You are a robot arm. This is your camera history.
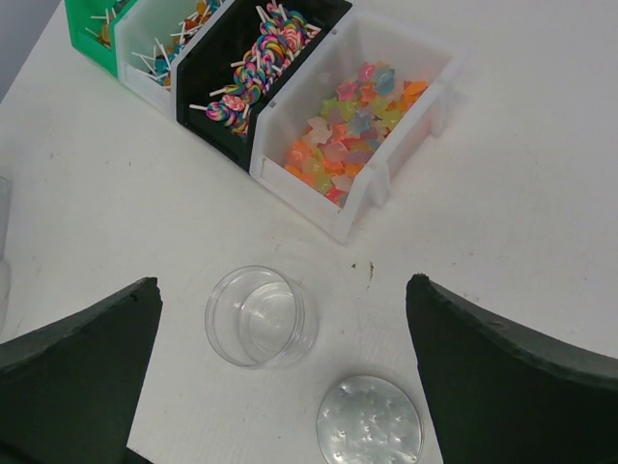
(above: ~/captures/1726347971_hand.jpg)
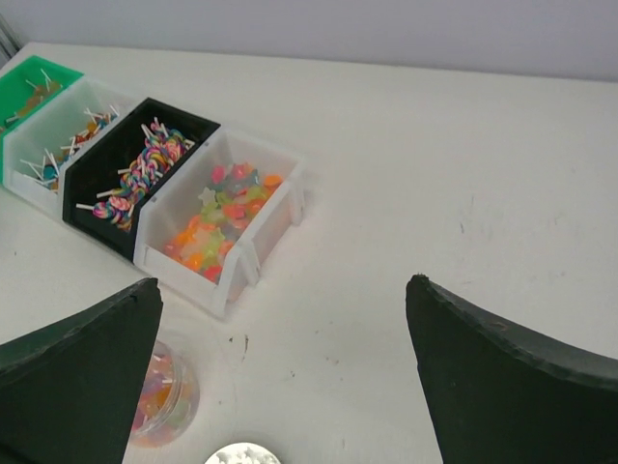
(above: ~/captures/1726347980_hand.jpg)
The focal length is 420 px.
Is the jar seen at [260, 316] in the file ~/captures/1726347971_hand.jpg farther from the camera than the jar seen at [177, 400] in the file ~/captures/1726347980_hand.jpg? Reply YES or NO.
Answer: YES
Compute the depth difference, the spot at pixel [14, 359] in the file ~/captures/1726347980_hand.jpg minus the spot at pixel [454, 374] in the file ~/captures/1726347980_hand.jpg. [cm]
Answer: around -3.5 cm
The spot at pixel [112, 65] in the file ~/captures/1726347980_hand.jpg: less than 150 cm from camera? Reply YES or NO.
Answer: YES
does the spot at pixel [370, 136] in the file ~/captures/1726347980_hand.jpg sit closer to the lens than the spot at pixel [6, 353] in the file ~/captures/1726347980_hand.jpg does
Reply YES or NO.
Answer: NO
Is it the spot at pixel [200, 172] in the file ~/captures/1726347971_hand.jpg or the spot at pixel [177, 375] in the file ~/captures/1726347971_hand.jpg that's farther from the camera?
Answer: the spot at pixel [200, 172] in the file ~/captures/1726347971_hand.jpg
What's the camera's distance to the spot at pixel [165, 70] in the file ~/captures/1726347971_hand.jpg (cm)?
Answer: around 50.0 cm
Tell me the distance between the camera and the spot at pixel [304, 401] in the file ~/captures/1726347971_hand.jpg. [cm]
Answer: around 35.8 cm
